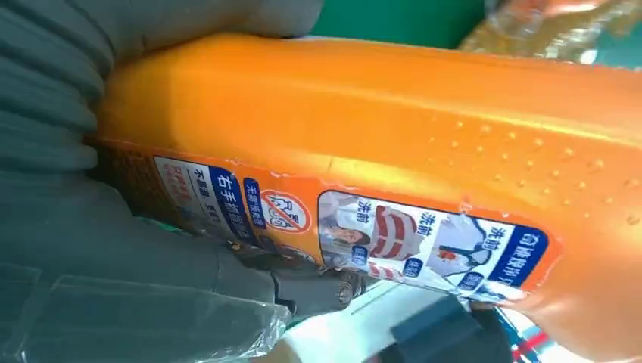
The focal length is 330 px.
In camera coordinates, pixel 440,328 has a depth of 107.6 cm.
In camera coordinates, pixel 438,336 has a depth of 106.2 cm.
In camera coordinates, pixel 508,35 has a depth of 37.3 cm.
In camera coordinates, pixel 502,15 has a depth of 36.5 cm.
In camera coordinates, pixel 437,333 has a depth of 106.8 cm.
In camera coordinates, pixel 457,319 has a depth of 108.9 cm.
